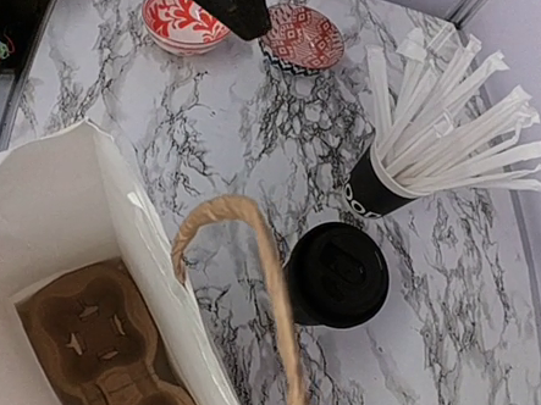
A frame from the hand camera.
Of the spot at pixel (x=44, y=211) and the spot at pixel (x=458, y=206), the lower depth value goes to the spot at pixel (x=44, y=211).
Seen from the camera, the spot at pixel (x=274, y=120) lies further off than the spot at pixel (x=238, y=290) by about 0.095 metres.
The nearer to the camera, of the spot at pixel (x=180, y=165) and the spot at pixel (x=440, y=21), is the spot at pixel (x=180, y=165).
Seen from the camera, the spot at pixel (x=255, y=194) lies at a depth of 0.467 metres.
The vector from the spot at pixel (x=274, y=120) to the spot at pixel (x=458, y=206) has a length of 0.283 metres.
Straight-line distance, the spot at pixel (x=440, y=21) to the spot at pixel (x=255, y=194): 0.555 metres.
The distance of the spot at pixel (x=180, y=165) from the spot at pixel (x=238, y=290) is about 0.151 metres.
